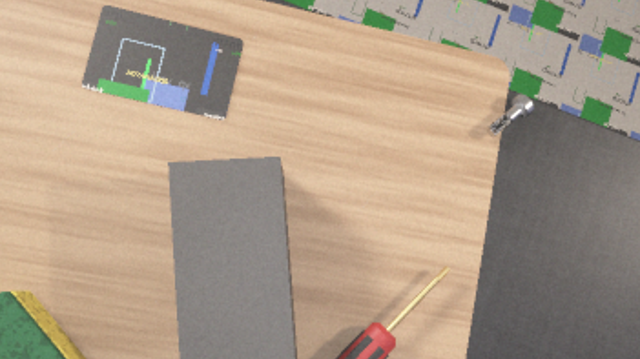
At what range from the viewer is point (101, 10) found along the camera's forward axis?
0.371 metres

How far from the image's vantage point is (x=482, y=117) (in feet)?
1.198

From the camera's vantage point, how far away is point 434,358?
0.337 m

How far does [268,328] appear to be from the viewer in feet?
0.961

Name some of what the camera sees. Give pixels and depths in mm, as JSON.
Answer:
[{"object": "block", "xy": [232, 292], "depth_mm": 296}, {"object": "card", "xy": [163, 62], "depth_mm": 366}, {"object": "bolt", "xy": [513, 113], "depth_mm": 354}]

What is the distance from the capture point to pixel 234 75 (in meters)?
0.365

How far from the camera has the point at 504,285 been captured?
346 millimetres

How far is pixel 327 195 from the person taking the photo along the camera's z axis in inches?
13.93
